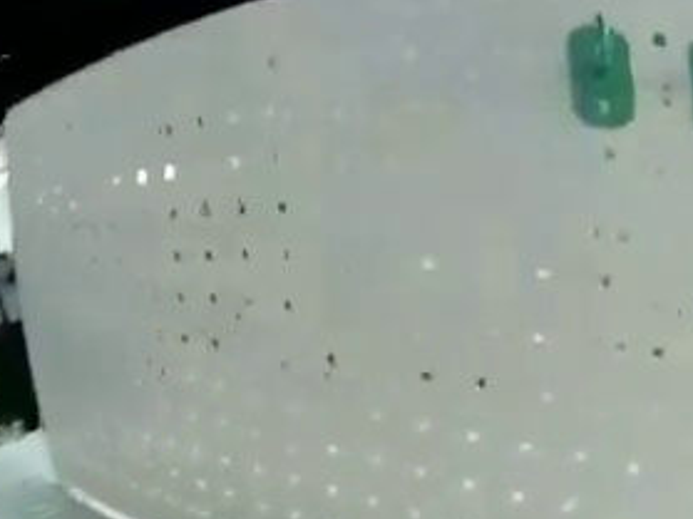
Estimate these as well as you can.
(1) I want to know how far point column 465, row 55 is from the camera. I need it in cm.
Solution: 21.3 centimeters.
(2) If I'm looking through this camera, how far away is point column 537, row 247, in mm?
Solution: 208 millimeters.
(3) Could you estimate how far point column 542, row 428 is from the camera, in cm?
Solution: 21.2 centimeters.
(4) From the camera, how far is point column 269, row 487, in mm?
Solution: 291 millimeters.
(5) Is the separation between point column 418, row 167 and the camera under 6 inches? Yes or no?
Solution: No.
